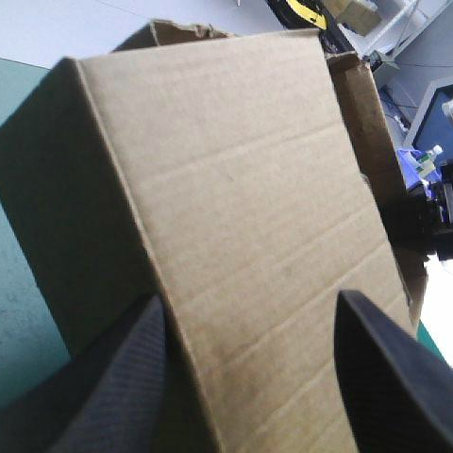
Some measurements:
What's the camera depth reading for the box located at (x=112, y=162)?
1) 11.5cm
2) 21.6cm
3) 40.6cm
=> 1
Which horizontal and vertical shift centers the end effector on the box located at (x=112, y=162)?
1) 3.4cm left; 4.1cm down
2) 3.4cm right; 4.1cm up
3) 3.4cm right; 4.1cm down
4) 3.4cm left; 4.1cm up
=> 4
